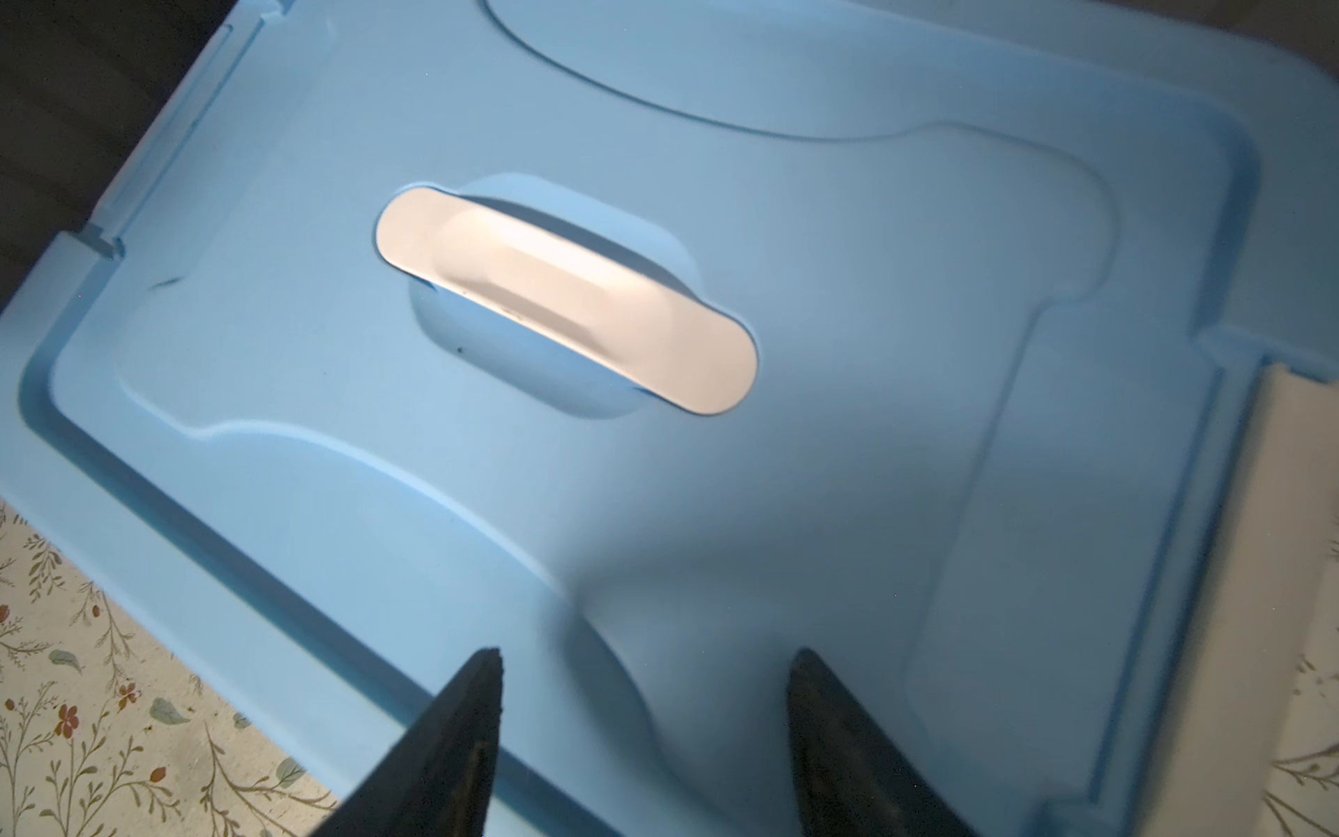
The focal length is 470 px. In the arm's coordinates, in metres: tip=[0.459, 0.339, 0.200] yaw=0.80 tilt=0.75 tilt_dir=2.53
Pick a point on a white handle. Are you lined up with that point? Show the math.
White handle: at (565, 300)
Where the gripper would land, going straight down: (644, 667)
Offset right in the image ≈ -0.019 m
Offset up in the image ≈ 0.080 m
Image right, in the arm's axes = (cos(yaw), sin(yaw)) = (cos(0.80), sin(0.80)) = (0.697, 0.717)
Image up, in the arm's axes = (-sin(yaw), cos(yaw)) = (-0.717, 0.697)
Move = offset right × image right + offset up × image up = -0.019 × (0.697, 0.717) + 0.080 × (-0.717, 0.697) = (-0.071, 0.042) m
Goal = tip + move = (0.459, 0.339) + (-0.071, 0.042) = (0.388, 0.381) m
Distance to move = √((-0.071)² + 0.042²) = 0.082 m
Lined up (within 0.02 m)? 0.082 ≥ 0.02, so no
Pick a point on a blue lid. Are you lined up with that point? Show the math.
Blue lid: at (869, 290)
Where the gripper would land, going straight down: (644, 667)
Offset right in the image ≈ 0.054 m
Offset up in the image ≈ 0.078 m
Image right, in the arm's axes = (cos(yaw), sin(yaw)) = (cos(0.80), sin(0.80)) = (0.697, 0.717)
Image up, in the arm's axes = (-sin(yaw), cos(yaw)) = (-0.717, 0.697)
Move = offset right × image right + offset up × image up = 0.054 × (0.697, 0.717) + 0.078 × (-0.717, 0.697) = (-0.018, 0.093) m
Goal = tip + move = (0.459, 0.339) + (-0.018, 0.093) = (0.441, 0.432) m
Distance to move = √((-0.018)² + 0.093²) = 0.095 m
Lined up (within 0.02 m)? 0.095 ≥ 0.02, so no
